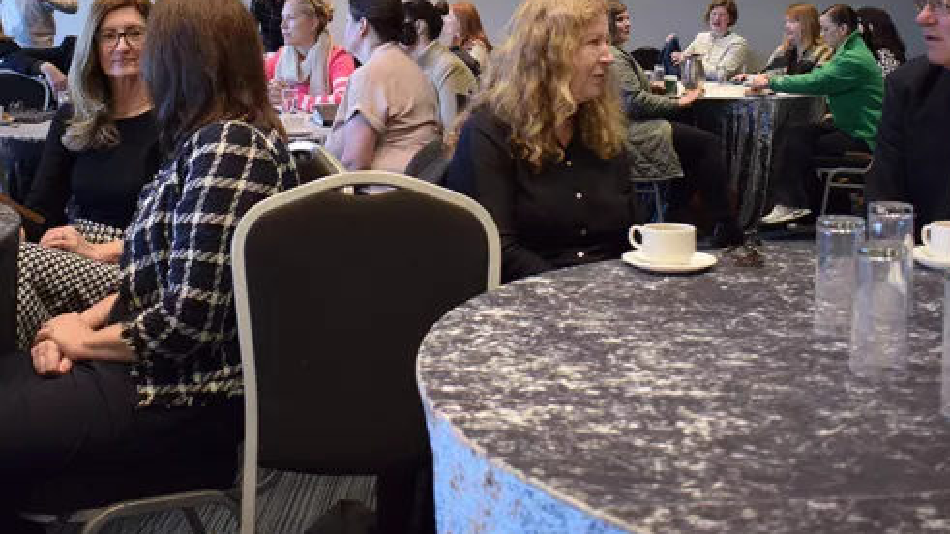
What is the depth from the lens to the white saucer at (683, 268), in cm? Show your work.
Edge pixels: (620, 259), (717, 261)
Physical size across the view ≈ 13.0 cm
Size in pixels = √((717 - 620)² + (261 - 259)²) = 97 px
Focal length ≈ 1120 px
Depth = focal length · physical size / size in pixels = 1120 · 13.0 / 97 = 150.1 cm
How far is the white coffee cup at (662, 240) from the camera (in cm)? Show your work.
Edge pixels: (628, 239), (696, 239)
Physical size across the view ≈ 9.3 cm
Size in pixels = 696 - 628 = 68 px
Depth = focal length · physical size / size in pixels = 1120 · 9.3 / 68 = 153.2 cm
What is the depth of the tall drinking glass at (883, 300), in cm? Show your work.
Edge pixels: (883, 240), (877, 374)
Physical size across the view ≈ 13.0 cm
Size in pixels = √((883 - 877)² + (374 - 240)²) = 134 px
Depth = focal length · physical size / size in pixels = 1120 · 13.0 / 134 = 108.7 cm
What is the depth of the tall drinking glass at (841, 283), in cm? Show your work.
Edge pixels: (841, 215), (835, 336)
Physical size across the view ≈ 13.6 cm
Size in pixels = √((841 - 835)² + (336 - 215)²) = 121 px
Depth = focal length · physical size / size in pixels = 1120 · 13.6 / 121 = 125.9 cm
